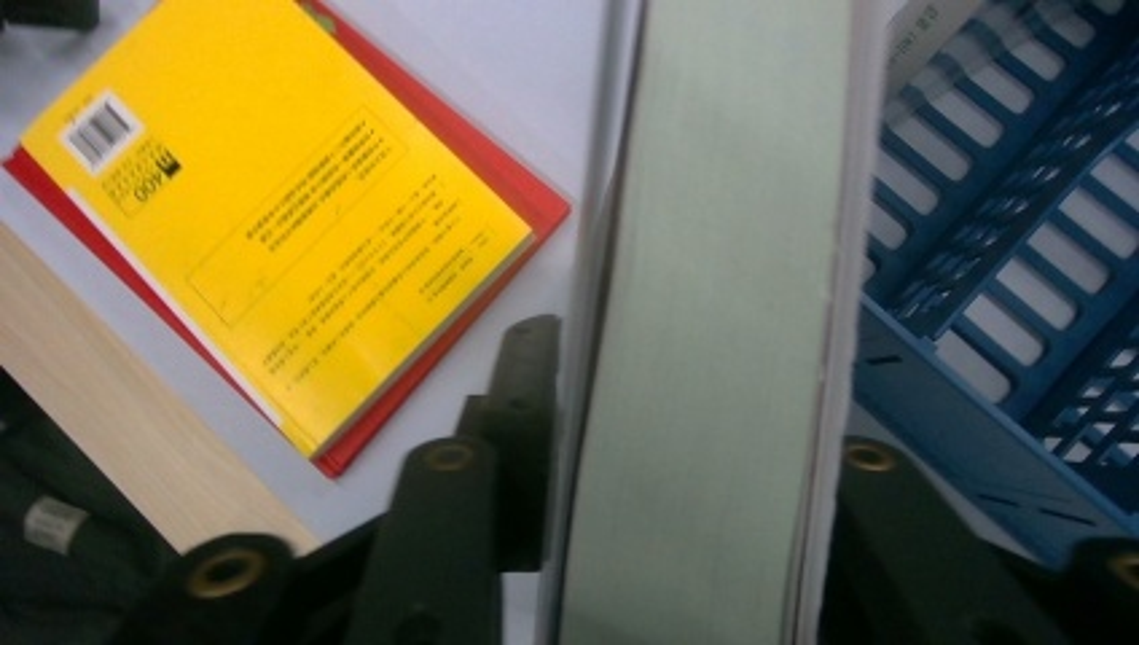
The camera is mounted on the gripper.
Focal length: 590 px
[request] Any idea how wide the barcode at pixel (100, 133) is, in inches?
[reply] I'd put it at 1.3 inches.
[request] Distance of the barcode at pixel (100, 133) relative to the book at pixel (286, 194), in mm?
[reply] The distance is about 102 millimetres.
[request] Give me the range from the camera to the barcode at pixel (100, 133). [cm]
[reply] The barcode at pixel (100, 133) sits about 28.3 centimetres away.
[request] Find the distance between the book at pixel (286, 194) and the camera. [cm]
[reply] The depth is 27.4 centimetres.
